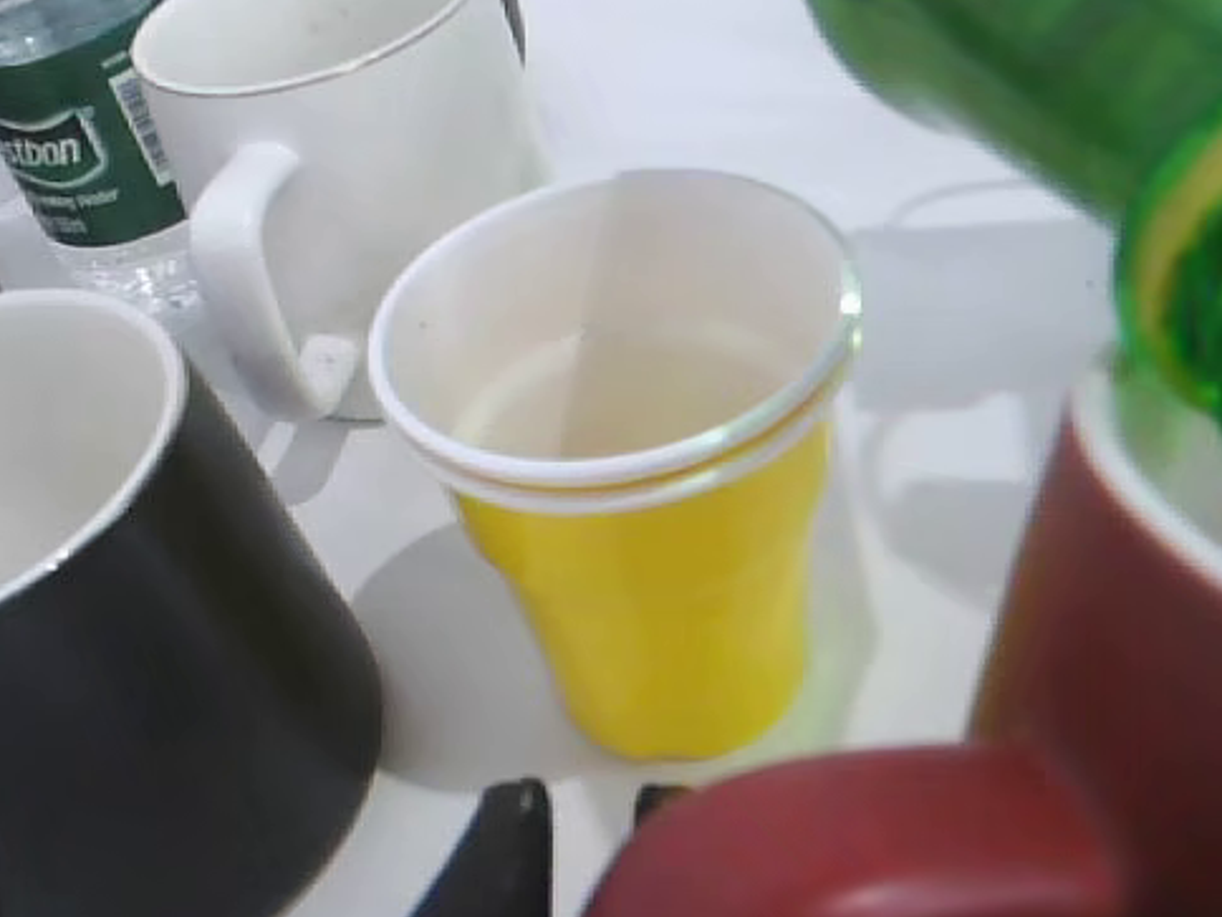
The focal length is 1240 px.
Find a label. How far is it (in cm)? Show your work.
Pixel: (69, 122)
Edge pixels: (61, 53), (122, 240)
Span in the image = √((122 - 61)² + (240 - 53)²) = 197 px
Actual span ≈ 5.0 cm
Depth = focal length × actual span / span in the image = 1240 × 5.0 / 197 = 31.5 cm
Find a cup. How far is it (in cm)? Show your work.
Pixel: (614, 357)
Edge pixels: (531, 195), (807, 639)
Span in the image = √((807 - 531)² + (639 - 195)²) = 523 px
Actual span ≈ 8.9 cm
Depth = focal length × actual span / span in the image = 1240 × 8.9 / 523 = 21.1 cm
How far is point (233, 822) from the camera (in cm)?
19.9
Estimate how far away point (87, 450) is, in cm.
21.9
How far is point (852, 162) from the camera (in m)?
0.35
